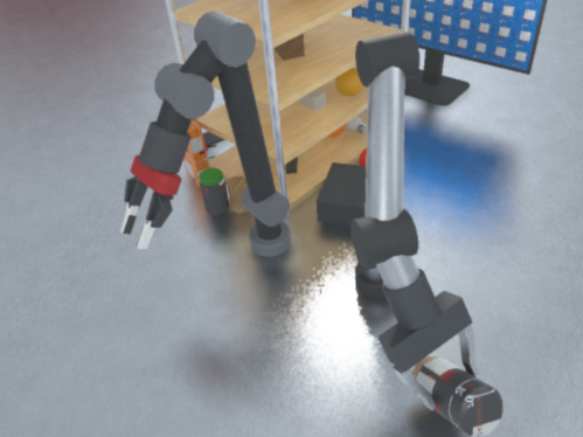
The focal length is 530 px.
Q: distance between the spot at pixel x=49, y=96 and the block at pixel x=314, y=99? Report lengths in inches. Tell me briefly. Around 42 in.
How far away from the viewer does the jar at pixel x=460, y=396 sit? Report lengths in inches. Tell me briefly. Maybe 31 in.
how far away is the box at pixel x=342, y=194 from the spot at pixel x=356, y=51
Report lengths in inches. Tell me briefly. ~19 in
What's the camera's distance to the box at pixel x=342, y=194? Report lengths in inches. Tell me briefly. Approximately 49 in.
I'd like the distance from the camera to the spot at pixel x=49, y=96. Report lengths in inches. Tell me briefly. Close to 74 in.
what is distance of the spot at pixel x=356, y=51 to the camera
Report lengths in inches. Tell me briefly. Around 32 in.
Estimate the real-world distance between the spot at pixel x=310, y=150 and the jar at pixel x=460, y=396. Report lengths in inches. Tell me briefly. About 34 in apart.
